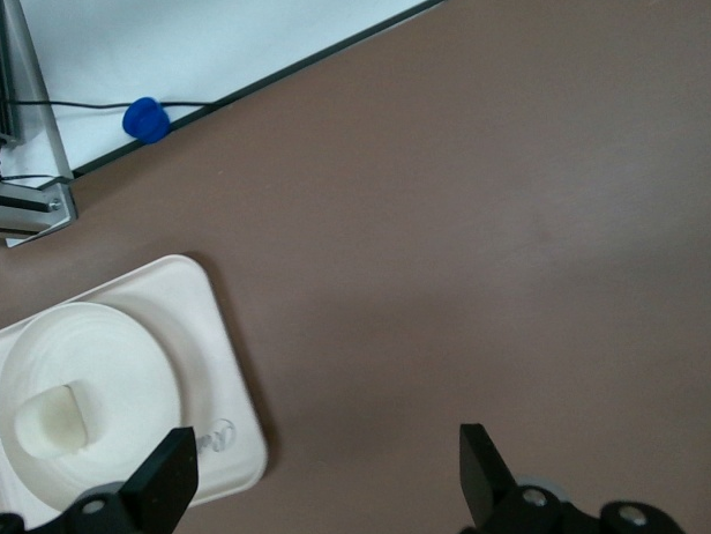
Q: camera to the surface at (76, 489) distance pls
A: 41.4 centimetres.
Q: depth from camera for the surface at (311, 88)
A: 38.8 centimetres.
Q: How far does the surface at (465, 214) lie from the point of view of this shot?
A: 36.0 centimetres.
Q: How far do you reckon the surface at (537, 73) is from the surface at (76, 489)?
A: 54.5 centimetres.
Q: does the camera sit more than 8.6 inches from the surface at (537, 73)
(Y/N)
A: Y.
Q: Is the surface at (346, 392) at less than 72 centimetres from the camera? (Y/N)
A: Y.
